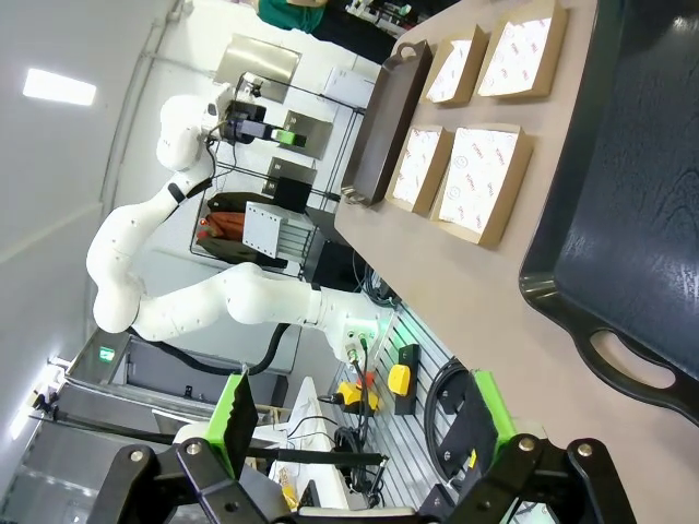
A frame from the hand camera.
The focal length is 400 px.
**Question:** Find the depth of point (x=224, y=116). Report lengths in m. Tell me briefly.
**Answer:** I'd estimate 0.75 m.

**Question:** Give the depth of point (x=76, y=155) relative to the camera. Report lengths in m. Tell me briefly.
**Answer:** Around 2.62 m.

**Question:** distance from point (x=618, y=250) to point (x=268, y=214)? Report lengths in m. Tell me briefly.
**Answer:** Estimated: 2.14 m.

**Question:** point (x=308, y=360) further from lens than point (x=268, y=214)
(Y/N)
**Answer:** Y.

